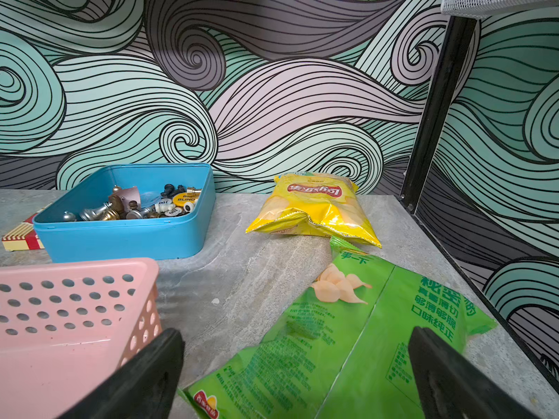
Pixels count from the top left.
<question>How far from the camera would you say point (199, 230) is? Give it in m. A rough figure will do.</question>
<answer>It's roughly 0.33 metres from the lens.</answer>
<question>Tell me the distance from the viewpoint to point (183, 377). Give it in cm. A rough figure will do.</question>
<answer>That's 20 centimetres.</answer>
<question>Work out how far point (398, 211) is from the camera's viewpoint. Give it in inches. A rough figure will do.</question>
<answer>About 17 inches from the camera.</answer>
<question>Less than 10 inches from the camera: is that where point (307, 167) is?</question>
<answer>nope</answer>
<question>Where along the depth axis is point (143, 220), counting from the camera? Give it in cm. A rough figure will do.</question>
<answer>Approximately 30 centimetres.</answer>
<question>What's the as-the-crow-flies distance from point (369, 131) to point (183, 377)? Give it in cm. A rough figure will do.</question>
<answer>About 48 centimetres apart.</answer>
